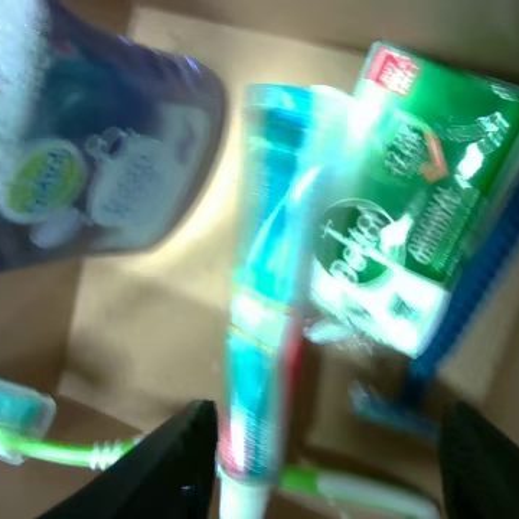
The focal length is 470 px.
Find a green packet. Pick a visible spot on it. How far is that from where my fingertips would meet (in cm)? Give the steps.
Where the fingertips would meet: pixel (319, 429), depth: about 9.5 cm
Green packet: pixel (444, 124), depth: about 14.1 cm
Forward = object depth - fingertip depth = 14.1 - 9.5 = 4.6 cm
Right of the fingertips: about 3.8 cm
Down from the fingertips: about -7.5 cm
Straight-line distance = sqrt(forward^2 + right^2 + down^2) = sqrt(4.6^2 + 3.8^2 + (-7.5)^2) = 9.6 cm
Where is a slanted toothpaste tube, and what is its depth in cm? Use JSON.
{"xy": [293, 113], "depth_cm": 11.4}
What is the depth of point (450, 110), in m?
0.141
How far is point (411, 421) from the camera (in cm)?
17.9
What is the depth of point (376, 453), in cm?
18.8
